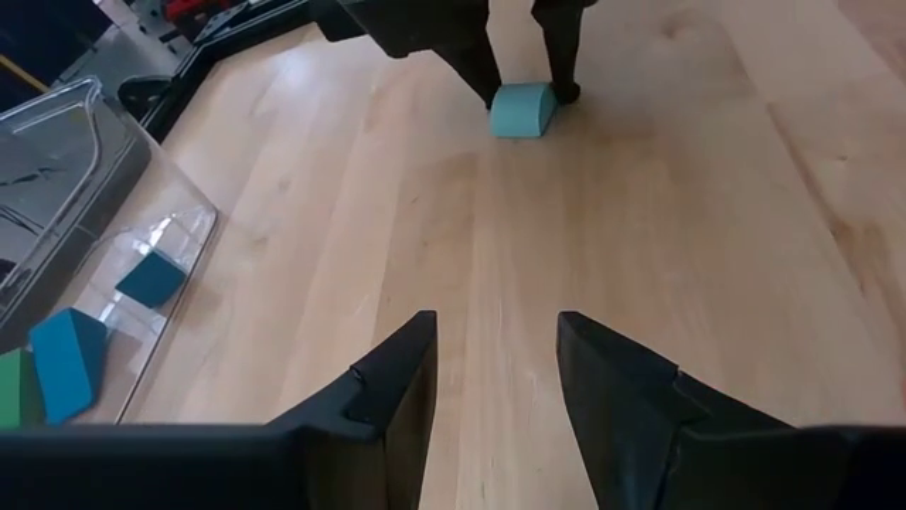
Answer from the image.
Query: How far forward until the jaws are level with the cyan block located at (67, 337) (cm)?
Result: 14.5
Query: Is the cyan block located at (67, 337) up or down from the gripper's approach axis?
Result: down
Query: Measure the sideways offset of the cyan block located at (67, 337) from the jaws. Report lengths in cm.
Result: 24.7 to the left
